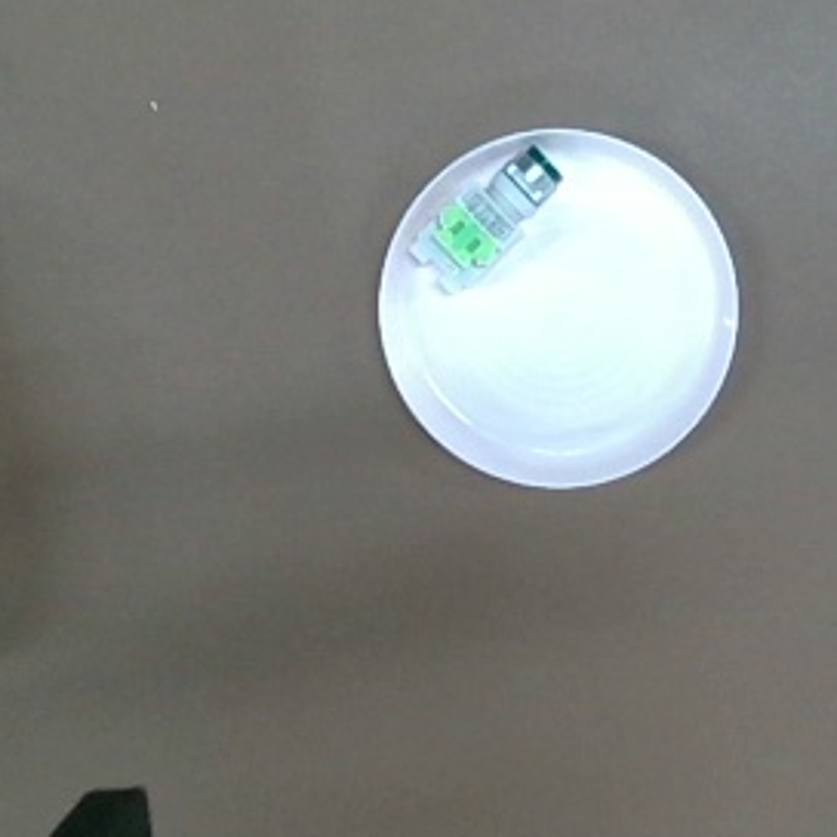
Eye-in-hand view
Would a ruler show the plate @ (570,367) as wider than 30cm? (Y/N) -> N.
what is distance of the plate @ (570,367) to the camera
(in cm) Round it. -> 63cm.
